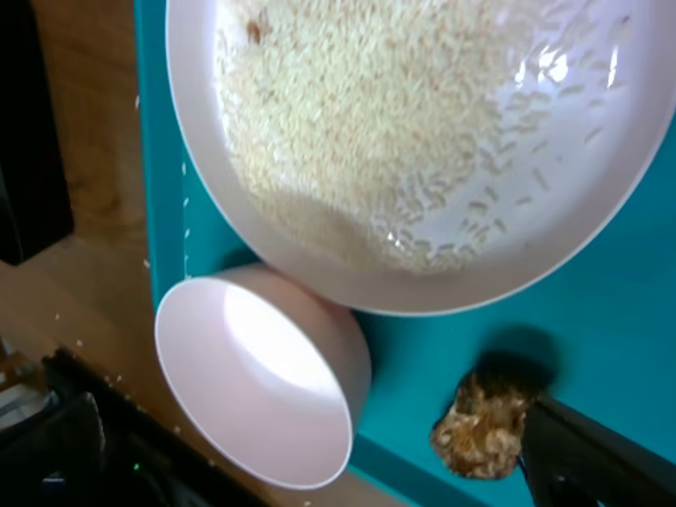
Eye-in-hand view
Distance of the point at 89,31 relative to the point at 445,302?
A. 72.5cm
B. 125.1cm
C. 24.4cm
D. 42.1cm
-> C
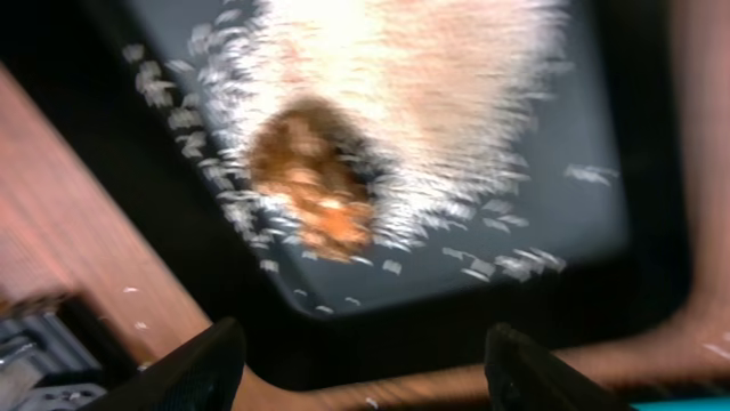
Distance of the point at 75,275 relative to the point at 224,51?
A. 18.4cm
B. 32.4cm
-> A
